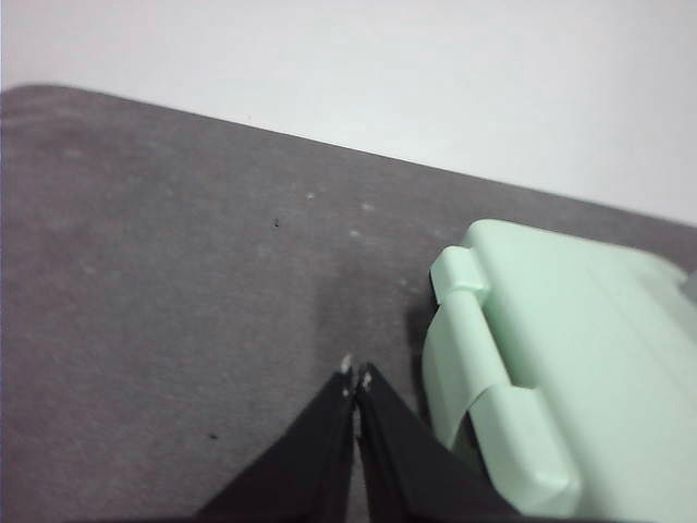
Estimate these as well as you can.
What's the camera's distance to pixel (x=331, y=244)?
Somewhere near 450 millimeters.

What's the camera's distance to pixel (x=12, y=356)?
Somewhere near 264 millimeters.

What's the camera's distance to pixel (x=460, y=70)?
Somewhere near 658 millimeters.

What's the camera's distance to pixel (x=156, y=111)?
Somewhere near 643 millimeters.

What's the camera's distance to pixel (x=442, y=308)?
Somewhere near 288 millimeters.

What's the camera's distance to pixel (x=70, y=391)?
Somewhere near 255 millimeters.

